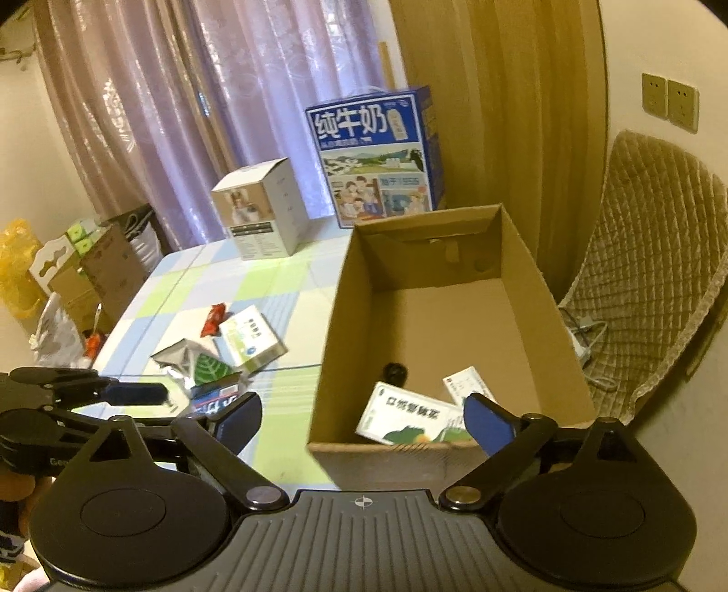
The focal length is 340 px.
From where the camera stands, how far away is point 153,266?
5.038ft

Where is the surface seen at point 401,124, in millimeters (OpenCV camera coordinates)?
(64, -326, 514)

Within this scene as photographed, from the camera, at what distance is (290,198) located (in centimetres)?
68.5

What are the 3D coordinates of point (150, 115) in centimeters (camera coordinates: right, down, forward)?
(-105.5, -98.8, 122.6)

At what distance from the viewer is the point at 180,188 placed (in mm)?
1504

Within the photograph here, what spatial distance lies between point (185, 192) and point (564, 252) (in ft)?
5.644

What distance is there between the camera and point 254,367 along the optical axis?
47.6 centimetres

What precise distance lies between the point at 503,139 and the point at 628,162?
0.295 metres

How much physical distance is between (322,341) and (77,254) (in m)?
1.572

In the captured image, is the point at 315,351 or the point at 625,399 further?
the point at 625,399

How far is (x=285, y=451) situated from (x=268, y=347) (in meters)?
0.162

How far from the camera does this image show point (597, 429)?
73mm

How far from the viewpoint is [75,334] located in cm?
101.4

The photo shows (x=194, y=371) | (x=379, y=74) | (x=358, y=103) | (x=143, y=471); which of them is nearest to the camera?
(x=143, y=471)

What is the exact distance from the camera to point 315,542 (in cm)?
4.5

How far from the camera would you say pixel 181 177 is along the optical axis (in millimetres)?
1464

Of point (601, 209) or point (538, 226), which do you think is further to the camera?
point (538, 226)

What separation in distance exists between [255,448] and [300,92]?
4.732 feet

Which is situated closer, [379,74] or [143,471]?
[143,471]

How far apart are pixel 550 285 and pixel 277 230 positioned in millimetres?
802

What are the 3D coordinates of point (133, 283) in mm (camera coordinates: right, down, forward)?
(-1089, -151, 1337)

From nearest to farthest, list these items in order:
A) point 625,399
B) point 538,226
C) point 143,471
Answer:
point 143,471, point 625,399, point 538,226

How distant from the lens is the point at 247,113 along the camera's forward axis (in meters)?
1.306
